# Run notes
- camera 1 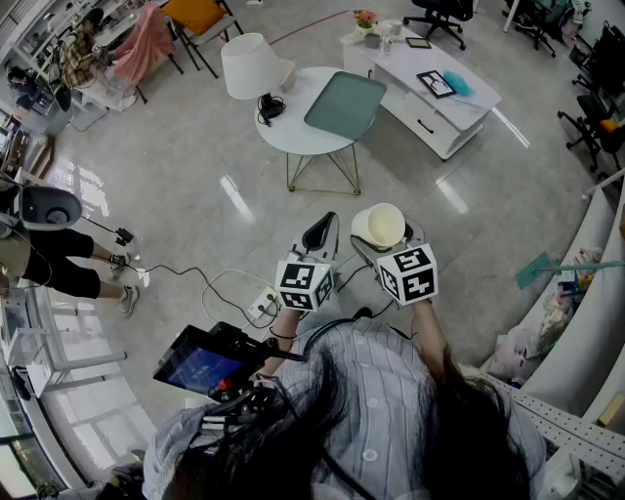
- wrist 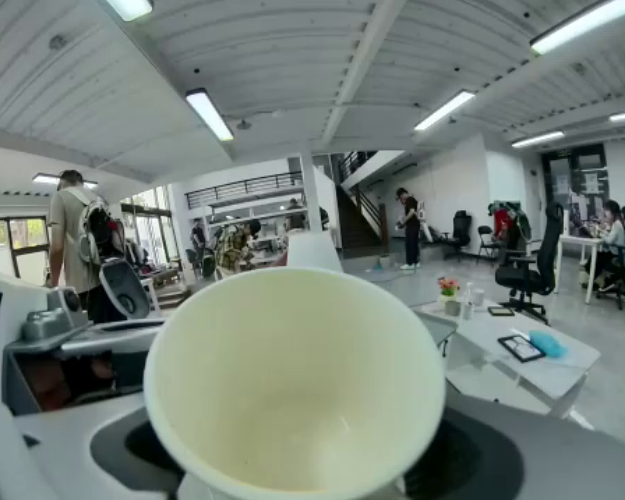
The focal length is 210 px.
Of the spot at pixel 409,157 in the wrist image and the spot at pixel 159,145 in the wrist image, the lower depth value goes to the spot at pixel 159,145 in the wrist image.
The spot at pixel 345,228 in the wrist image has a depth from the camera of 6.16 metres.
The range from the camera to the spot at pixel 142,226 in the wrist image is 5.40 metres.
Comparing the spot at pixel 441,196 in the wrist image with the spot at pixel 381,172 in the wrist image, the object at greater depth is the spot at pixel 381,172 in the wrist image.
